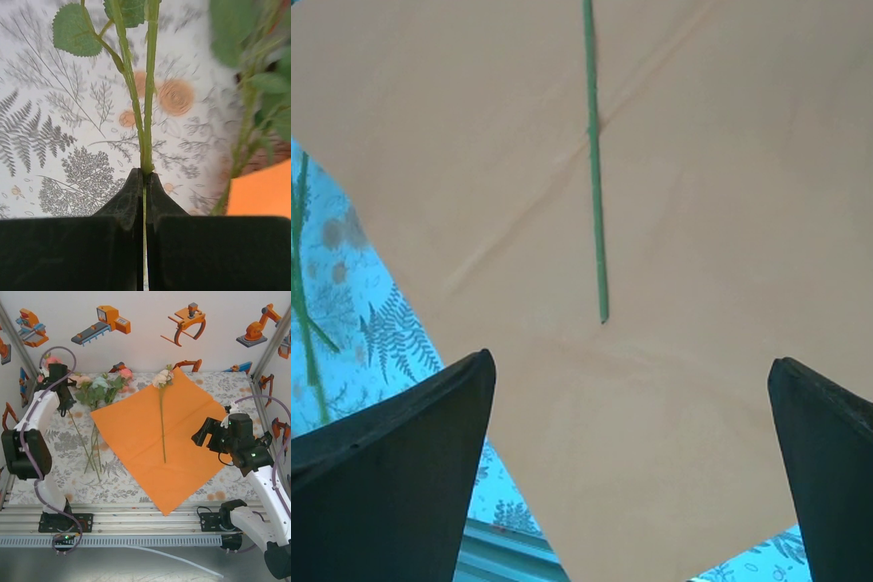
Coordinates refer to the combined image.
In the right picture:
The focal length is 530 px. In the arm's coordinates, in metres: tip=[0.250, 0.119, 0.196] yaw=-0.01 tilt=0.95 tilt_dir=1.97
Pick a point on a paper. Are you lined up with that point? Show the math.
Paper: pixel (781, 181)
Where the gripper would land if it went straight down: (784, 324)
Gap right in the image ~ -0.003 m
Gap up in the image ~ 0.083 m
Image right, in the arm's axes = (cos(yaw), sin(yaw)) = (cos(-0.01), sin(-0.01)) = (1.000, -0.010)
Image up, in the arm's axes = (-sin(yaw), cos(yaw)) = (0.010, 1.000)
Move = gap right * image right + gap up * image up = -0.003 * (1.000, -0.010) + 0.083 * (0.010, 1.000) = (-0.002, 0.083) m
Goal = tip + move = (0.250, 0.119) + (-0.002, 0.083) = (0.248, 0.202) m
Distance to move = sqrt((-0.002)**2 + 0.083**2) = 0.083 m
Lined up (within 0.02 m)? 0.083 >= 0.02, so no
